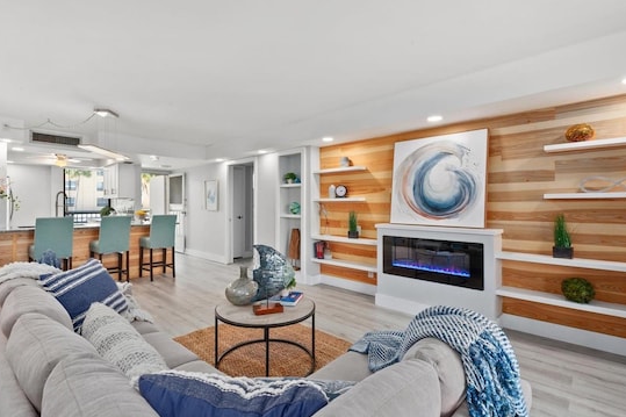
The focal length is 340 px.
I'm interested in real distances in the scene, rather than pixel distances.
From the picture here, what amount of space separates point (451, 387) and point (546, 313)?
294 cm

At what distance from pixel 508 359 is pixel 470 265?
8.45 ft

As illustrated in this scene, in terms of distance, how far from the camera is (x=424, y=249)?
13.1 feet

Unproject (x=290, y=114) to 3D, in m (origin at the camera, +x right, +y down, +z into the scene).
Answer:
(-0.31, -1.27, 4.50)

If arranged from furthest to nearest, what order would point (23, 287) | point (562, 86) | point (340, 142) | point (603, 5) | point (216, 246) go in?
point (216, 246)
point (340, 142)
point (562, 86)
point (603, 5)
point (23, 287)

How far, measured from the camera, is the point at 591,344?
3.11 m

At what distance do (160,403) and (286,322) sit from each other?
1.46 meters

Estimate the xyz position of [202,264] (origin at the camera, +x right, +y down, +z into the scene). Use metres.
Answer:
(-2.24, 1.12, 6.73)

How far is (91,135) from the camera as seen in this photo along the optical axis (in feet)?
17.7

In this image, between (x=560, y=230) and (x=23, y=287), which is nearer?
(x=23, y=287)

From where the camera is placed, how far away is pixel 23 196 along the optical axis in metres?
7.09

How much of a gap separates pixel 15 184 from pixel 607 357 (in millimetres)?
9942

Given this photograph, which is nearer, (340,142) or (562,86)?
(562,86)

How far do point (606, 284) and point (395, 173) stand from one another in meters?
2.23

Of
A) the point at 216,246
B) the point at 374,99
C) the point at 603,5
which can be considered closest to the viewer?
the point at 603,5

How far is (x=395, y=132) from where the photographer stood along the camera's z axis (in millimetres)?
4316

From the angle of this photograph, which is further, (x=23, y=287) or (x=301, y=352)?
(x=301, y=352)

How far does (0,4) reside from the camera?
193 cm

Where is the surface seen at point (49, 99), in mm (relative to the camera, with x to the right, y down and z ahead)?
(-2988, -1237, 3644)

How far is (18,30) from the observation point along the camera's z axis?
87.7 inches

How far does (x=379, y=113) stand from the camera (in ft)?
12.9

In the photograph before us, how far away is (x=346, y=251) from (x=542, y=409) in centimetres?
308

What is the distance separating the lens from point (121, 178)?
22.5 ft
